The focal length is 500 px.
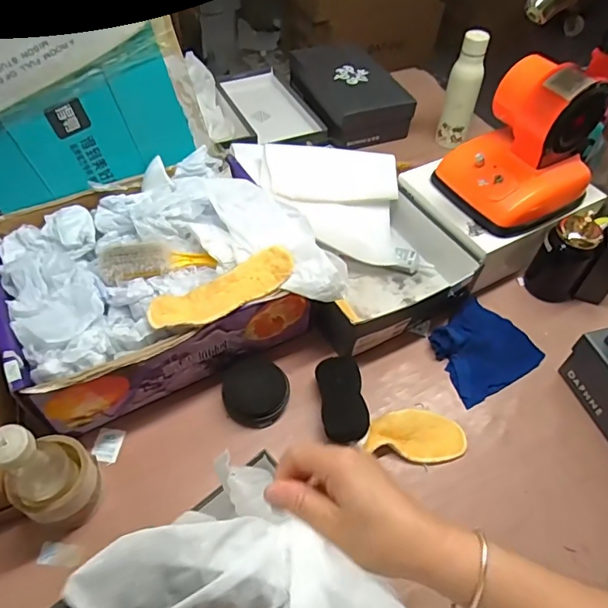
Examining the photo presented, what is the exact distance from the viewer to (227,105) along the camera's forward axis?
109.4 cm

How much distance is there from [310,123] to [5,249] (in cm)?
69.4

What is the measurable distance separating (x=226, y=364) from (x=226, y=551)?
41.9 centimetres

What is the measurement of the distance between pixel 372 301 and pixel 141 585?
2.025 feet

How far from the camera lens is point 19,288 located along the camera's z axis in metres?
0.66

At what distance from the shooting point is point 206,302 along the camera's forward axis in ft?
2.13

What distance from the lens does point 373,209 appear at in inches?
35.38

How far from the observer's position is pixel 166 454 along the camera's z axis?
0.67 metres

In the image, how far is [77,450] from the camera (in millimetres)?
584

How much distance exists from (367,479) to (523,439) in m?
0.45

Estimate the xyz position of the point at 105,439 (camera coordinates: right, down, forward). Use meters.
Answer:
(-0.268, 0.183, 0.675)

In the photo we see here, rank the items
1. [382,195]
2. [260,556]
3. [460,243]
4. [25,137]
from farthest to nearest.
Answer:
[382,195], [460,243], [25,137], [260,556]

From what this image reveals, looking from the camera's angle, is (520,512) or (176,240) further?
(176,240)

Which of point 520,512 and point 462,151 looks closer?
point 520,512

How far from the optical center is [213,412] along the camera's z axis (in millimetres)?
702

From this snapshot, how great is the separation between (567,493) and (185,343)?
527 millimetres

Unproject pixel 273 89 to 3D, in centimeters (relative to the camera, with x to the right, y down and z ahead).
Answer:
(-7.6, -53.1, 123.7)

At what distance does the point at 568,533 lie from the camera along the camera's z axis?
24.33 inches

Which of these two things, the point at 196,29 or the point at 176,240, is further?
the point at 196,29

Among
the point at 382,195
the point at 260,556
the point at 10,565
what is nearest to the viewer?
the point at 260,556

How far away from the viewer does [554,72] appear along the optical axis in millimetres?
723

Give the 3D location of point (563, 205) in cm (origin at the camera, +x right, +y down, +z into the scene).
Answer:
(42.7, -16.1, 82.2)

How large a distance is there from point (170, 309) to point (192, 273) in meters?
0.09
